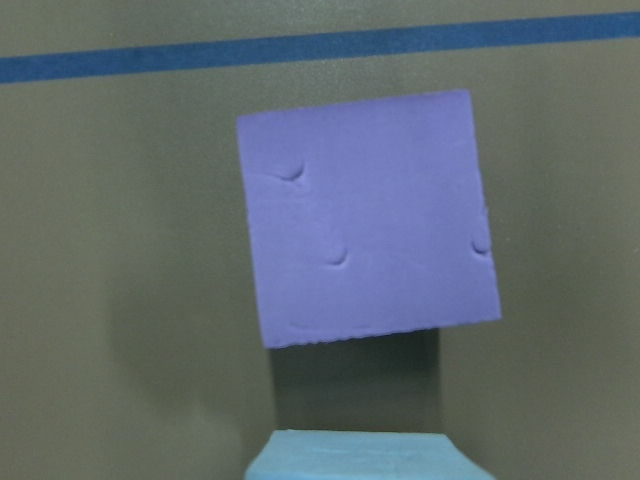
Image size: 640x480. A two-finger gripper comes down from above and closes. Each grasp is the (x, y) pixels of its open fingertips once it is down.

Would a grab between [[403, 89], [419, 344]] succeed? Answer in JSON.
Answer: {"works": true}

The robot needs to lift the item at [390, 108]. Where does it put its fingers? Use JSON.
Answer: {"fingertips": [[227, 238], [487, 206]]}

